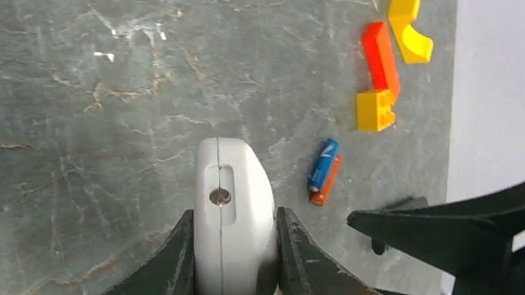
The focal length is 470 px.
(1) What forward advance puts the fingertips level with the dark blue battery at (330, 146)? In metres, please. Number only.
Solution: 0.145
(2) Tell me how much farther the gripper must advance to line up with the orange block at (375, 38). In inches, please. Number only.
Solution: 9.7
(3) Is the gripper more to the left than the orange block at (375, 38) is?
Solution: yep
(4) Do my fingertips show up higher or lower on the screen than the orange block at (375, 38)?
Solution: lower
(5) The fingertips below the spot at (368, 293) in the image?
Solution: nope
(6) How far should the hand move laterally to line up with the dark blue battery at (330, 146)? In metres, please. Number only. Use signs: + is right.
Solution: 0.063
